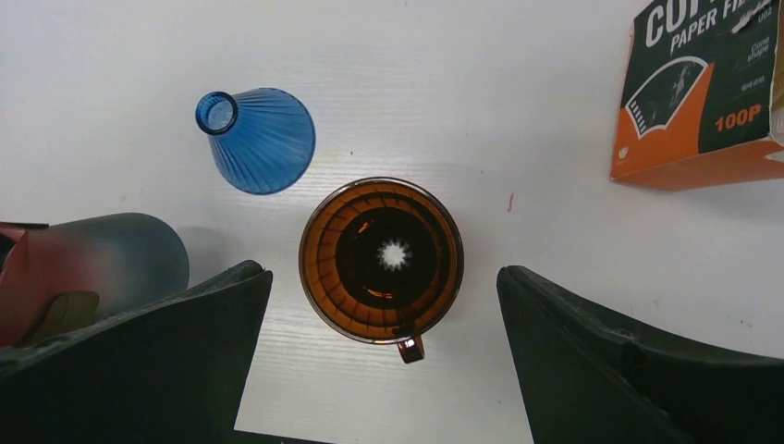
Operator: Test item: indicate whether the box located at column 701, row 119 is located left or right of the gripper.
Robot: right
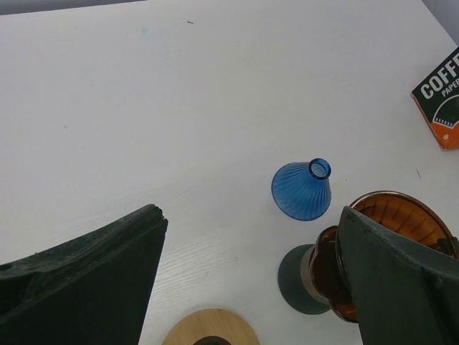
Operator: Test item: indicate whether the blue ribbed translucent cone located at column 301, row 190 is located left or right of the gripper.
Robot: right
